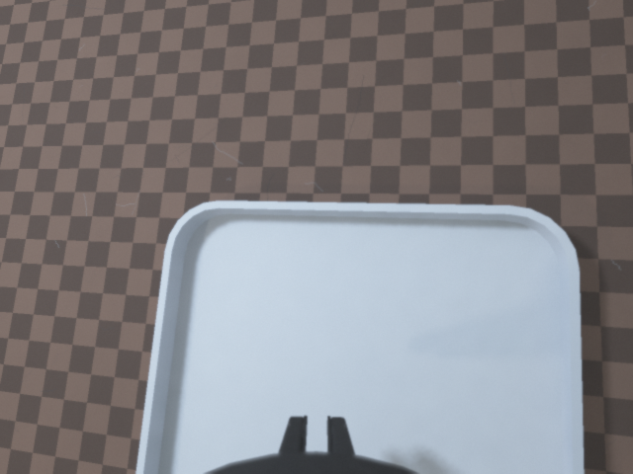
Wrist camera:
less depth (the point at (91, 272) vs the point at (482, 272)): The point at (482, 272).
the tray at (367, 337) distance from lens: 18.4 centimetres.
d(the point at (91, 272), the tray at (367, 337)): 14.0 centimetres.
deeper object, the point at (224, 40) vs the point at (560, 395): The point at (224, 40).
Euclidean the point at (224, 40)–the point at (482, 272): 16.9 centimetres.
